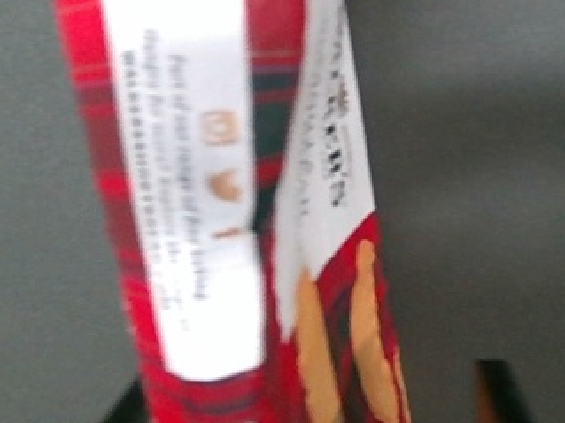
the surface at (2, 381) farther than the surface at (305, 275) by (m): 0.120
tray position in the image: No tray in view
red cookie box position in the image: (252, 239)
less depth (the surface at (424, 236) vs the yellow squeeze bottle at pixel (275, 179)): Yellow squeeze bottle not found
